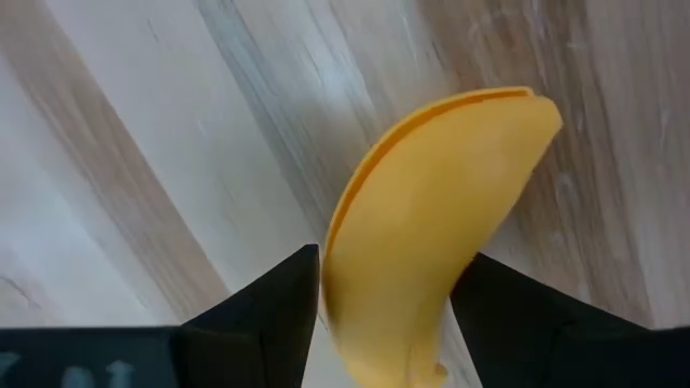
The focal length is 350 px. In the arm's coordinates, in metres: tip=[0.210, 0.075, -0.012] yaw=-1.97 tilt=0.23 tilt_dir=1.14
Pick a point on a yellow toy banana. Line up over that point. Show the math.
Yellow toy banana: pixel (432, 216)
Where the gripper would land: (380, 258)
Gap right in the image ≈ 0.014 m
Gap up in the image ≈ 0.023 m
Image right, in the arm's axes = (cos(yaw), sin(yaw)) = (cos(-1.97), sin(-1.97)) = (-0.389, -0.921)
Image up, in the arm's axes = (-sin(yaw), cos(yaw)) = (0.921, -0.389)
Move = gap right · image right + gap up · image up = 0.014 · (-0.389, -0.921) + 0.023 · (0.921, -0.389) = (0.016, -0.022) m
Goal = tip + move = (0.210, 0.075) + (0.016, -0.022) = (0.226, 0.053) m
Distance to move = √(0.016² + (-0.022)²) = 0.027 m
Already lined up (within 0.02 m)? 0.027 ≥ 0.02, so no
